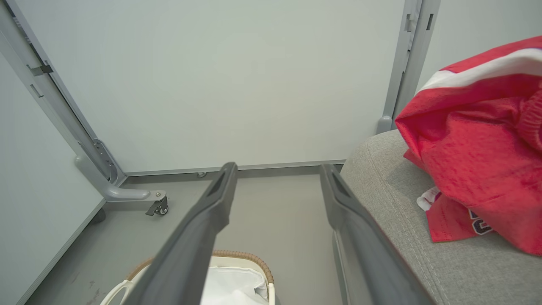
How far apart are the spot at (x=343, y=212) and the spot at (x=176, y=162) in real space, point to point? It's about 31.0 in.
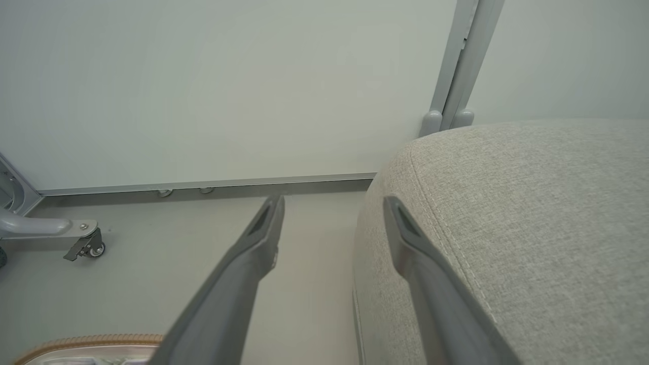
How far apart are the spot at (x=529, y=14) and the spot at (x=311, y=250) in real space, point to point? It's about 23.4 in.
